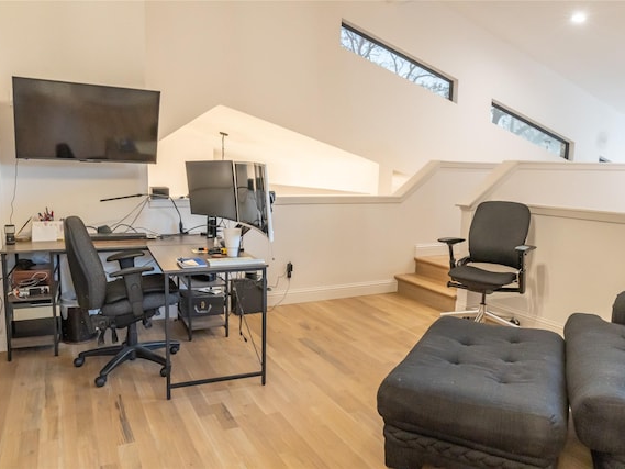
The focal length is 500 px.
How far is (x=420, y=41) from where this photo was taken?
5.99 metres

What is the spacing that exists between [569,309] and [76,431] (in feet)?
11.0

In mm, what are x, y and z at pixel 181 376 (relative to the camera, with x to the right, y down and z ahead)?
(-819, 887, 3091)

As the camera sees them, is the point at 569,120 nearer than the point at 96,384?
No

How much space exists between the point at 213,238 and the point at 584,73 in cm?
577

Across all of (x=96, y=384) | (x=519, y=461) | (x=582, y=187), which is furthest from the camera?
(x=582, y=187)

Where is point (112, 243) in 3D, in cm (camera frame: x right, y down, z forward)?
(-147, 6, 362)

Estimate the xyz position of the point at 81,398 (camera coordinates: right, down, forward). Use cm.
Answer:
(-130, 92, 277)

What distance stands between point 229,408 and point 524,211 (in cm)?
268

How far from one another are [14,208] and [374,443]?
3.03m

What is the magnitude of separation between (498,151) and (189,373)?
5253 mm

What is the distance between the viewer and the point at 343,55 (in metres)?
5.39

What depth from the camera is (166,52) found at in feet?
15.0

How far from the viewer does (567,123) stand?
23.7 feet

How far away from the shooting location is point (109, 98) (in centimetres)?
358

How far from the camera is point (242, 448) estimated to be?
7.59 feet

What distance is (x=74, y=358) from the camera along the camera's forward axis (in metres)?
3.33

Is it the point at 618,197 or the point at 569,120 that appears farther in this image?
the point at 569,120

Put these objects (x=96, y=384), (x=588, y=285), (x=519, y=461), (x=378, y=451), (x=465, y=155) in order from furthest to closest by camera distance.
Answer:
(x=465, y=155), (x=588, y=285), (x=96, y=384), (x=378, y=451), (x=519, y=461)

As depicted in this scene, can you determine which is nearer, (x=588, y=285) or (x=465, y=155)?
(x=588, y=285)

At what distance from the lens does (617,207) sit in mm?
5855

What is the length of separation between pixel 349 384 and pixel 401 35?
4.38m

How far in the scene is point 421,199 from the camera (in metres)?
5.30
